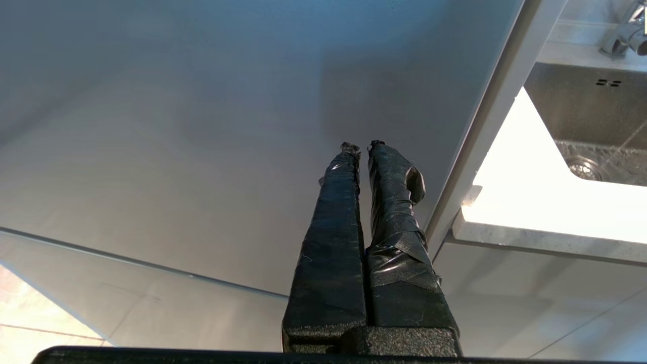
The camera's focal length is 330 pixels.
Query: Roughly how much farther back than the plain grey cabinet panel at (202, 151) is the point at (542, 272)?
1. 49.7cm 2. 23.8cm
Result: 2
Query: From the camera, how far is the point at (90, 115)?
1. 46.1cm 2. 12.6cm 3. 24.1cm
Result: 3
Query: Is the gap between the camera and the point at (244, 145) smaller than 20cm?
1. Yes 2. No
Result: 2
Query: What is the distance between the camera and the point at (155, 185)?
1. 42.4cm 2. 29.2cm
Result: 2
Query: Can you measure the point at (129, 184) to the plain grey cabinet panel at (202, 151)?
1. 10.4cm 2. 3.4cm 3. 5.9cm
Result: 1
